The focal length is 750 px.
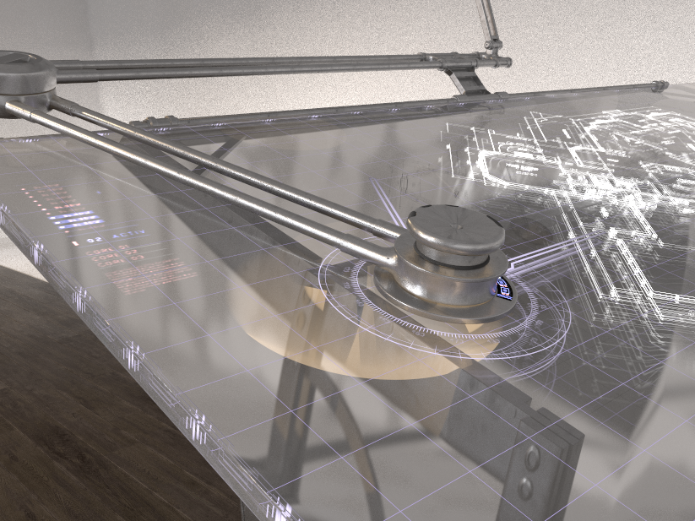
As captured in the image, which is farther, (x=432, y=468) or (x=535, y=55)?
(x=535, y=55)

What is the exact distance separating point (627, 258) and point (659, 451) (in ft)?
1.18

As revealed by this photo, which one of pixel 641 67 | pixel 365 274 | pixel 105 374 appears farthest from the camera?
pixel 641 67

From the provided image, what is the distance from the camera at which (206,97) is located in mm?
5861

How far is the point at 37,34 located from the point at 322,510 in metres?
7.52

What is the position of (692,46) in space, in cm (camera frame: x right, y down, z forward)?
(137, -85, 292)

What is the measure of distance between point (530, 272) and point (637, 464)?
30 cm

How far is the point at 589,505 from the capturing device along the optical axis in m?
0.47

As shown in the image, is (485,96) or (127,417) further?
(127,417)

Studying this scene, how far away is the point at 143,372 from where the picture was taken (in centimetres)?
56

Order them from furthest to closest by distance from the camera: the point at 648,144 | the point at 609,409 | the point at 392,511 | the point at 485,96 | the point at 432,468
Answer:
the point at 485,96 > the point at 648,144 > the point at 609,409 > the point at 432,468 > the point at 392,511

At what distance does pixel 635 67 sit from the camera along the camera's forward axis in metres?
3.11

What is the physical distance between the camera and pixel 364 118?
4.13 ft

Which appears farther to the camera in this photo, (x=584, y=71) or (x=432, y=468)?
(x=584, y=71)

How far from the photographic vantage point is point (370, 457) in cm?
49

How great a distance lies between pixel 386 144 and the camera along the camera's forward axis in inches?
44.8

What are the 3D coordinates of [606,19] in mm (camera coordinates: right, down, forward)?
(1120, -1040, 3172)

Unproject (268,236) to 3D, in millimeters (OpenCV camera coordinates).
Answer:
(-82, -25, 781)

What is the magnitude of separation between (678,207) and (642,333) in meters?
0.43

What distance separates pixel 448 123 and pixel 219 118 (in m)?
0.41

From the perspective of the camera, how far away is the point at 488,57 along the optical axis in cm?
166

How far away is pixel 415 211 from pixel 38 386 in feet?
8.09

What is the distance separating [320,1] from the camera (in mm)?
4597
